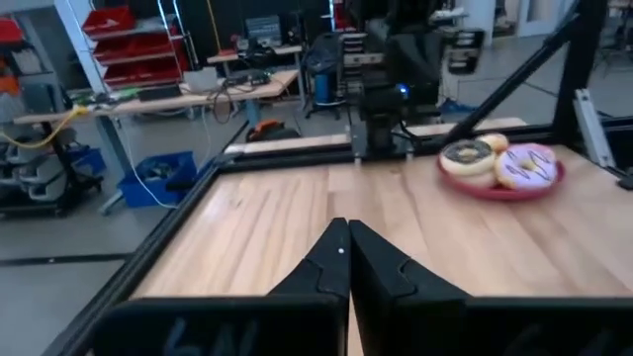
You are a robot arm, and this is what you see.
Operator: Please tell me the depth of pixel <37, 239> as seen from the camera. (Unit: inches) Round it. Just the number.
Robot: 88
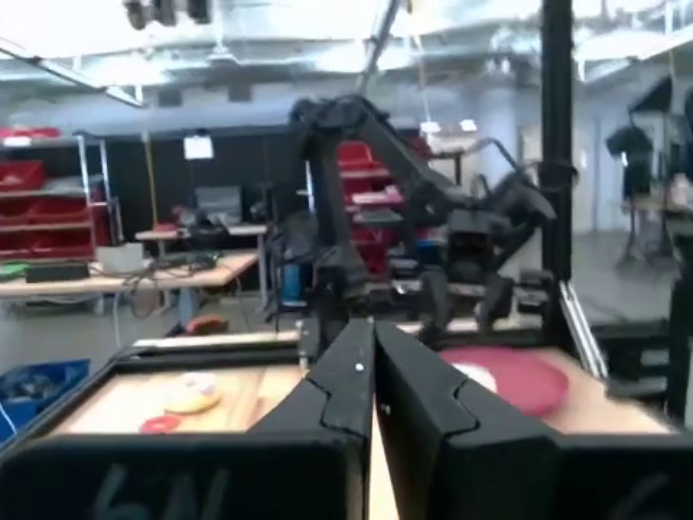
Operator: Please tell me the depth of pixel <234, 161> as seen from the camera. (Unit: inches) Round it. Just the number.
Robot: 158
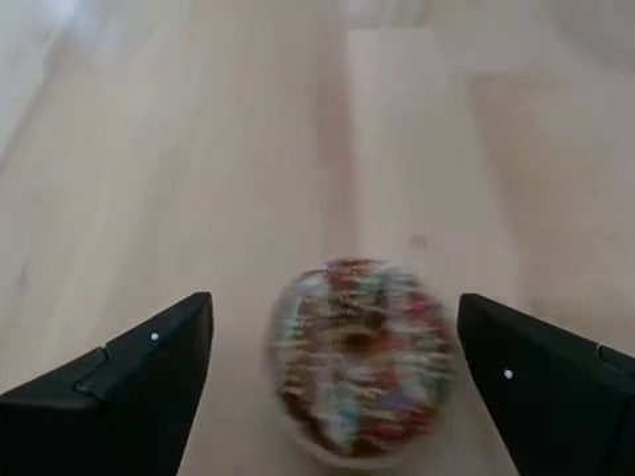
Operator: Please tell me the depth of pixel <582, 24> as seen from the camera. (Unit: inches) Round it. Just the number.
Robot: 7
